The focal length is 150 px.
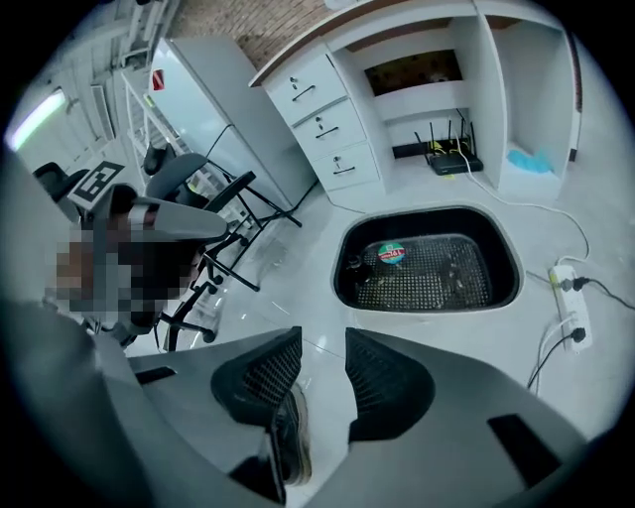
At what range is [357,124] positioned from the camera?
0.46m

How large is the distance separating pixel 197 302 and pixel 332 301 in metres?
1.12

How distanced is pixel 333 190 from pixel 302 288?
549mm

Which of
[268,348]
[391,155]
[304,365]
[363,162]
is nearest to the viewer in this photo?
[268,348]

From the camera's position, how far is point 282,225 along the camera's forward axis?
1.00 meters

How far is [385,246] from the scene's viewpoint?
309mm

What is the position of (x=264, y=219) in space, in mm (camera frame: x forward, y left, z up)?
(1154, 444, 291)

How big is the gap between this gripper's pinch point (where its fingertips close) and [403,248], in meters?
0.27

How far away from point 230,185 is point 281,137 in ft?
2.13

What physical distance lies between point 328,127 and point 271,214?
2.365ft

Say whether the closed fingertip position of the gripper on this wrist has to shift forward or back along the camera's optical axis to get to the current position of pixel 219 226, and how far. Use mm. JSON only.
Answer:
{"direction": "forward", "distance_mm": 35}

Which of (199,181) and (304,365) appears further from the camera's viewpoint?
(199,181)

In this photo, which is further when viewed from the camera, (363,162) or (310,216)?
(310,216)

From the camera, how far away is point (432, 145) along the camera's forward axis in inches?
27.23

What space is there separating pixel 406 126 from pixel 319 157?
0.63 m

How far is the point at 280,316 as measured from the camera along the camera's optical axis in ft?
1.70

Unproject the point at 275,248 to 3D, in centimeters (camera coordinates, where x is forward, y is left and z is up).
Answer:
(84.7, 25.5, 4.2)

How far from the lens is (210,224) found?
134mm

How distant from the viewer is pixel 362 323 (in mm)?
370

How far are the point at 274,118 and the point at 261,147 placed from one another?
29.8cm

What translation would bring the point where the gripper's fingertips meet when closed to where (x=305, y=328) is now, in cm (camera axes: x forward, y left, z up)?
(33.3, 3.8, -17.4)

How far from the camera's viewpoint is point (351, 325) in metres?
0.38

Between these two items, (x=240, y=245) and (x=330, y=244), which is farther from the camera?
(x=240, y=245)

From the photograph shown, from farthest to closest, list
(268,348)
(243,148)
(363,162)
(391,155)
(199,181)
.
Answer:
1. (199,181)
2. (391,155)
3. (243,148)
4. (363,162)
5. (268,348)

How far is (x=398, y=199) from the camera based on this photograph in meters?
0.61

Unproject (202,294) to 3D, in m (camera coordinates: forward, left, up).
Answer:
(0.992, 0.917, -0.301)

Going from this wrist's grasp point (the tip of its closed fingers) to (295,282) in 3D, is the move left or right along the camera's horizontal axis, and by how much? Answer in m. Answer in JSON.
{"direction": "left", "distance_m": 0.091}
